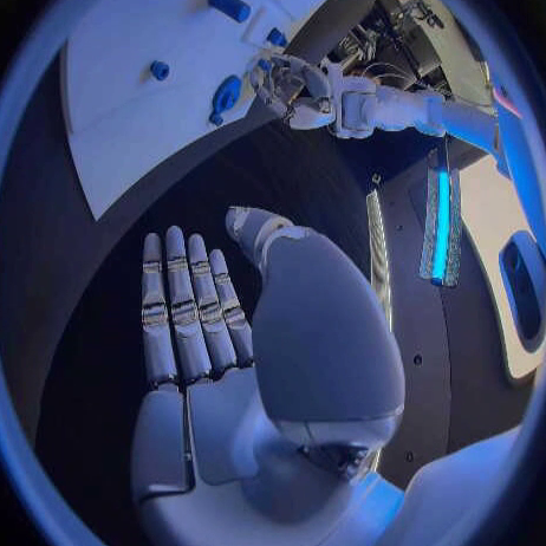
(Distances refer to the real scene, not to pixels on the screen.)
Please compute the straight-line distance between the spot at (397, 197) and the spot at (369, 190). It comes to 0.73 metres.
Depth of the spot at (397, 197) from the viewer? 2.06 metres from the camera.
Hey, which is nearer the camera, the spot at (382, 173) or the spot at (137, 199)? The spot at (137, 199) is closer.
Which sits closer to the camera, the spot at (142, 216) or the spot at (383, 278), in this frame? Looks like the spot at (142, 216).
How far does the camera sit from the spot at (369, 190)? That's 2.70 metres.
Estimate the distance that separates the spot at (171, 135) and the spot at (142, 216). ~0.14 metres
